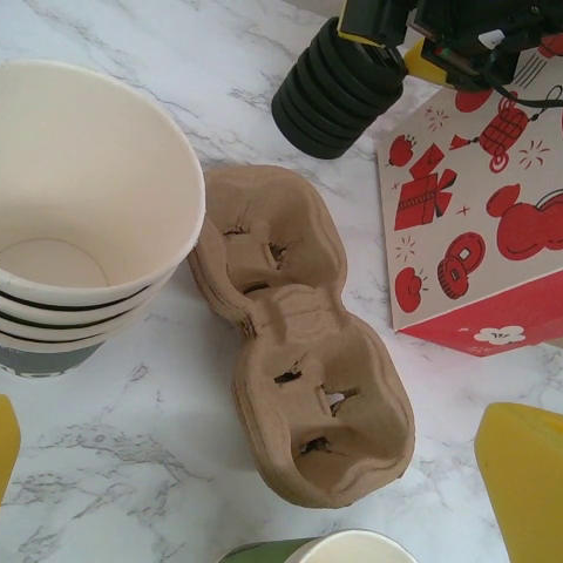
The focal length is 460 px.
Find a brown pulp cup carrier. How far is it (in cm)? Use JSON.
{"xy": [304, 340], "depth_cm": 27.3}
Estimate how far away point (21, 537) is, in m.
0.228
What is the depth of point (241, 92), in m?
0.430
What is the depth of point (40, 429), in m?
0.250
